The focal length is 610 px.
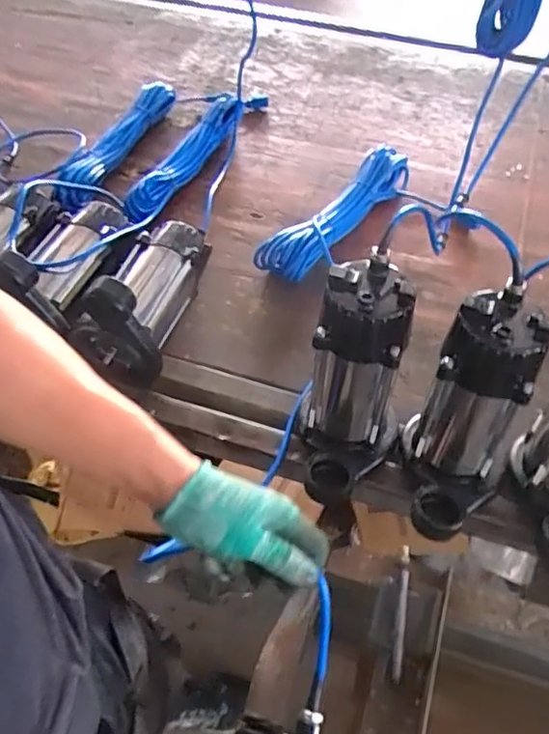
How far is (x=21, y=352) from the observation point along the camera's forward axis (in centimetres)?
45.1

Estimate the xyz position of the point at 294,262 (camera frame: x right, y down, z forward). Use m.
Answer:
(0.029, -0.151, 0.878)

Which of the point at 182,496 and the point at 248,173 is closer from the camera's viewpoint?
the point at 182,496

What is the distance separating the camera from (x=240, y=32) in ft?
4.389

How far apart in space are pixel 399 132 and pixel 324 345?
0.704 m

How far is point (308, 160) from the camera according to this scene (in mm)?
1083

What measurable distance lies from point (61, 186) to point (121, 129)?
0.200 m

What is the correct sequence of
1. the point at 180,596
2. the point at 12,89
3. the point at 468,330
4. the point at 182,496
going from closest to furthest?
the point at 182,496, the point at 468,330, the point at 12,89, the point at 180,596

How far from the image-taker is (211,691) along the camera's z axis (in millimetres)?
1184

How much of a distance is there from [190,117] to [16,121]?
0.320 meters

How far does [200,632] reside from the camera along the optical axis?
1.348m

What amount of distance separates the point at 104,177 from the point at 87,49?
0.483 metres

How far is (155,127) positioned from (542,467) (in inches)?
34.04

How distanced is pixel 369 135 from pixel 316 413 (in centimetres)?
66.8

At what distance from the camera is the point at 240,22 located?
1352mm

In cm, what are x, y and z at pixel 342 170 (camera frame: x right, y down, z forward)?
(11.8, -34.2, 105.7)

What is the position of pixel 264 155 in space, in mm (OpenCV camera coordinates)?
(-18, -381, 1092)

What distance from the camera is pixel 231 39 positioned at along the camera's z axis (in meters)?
1.322

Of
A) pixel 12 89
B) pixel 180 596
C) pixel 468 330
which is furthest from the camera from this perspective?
pixel 180 596

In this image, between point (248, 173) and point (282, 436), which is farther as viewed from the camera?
point (248, 173)

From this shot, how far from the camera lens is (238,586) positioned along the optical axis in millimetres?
1359

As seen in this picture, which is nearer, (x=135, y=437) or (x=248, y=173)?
(x=135, y=437)

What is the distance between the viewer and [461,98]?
119.4 cm
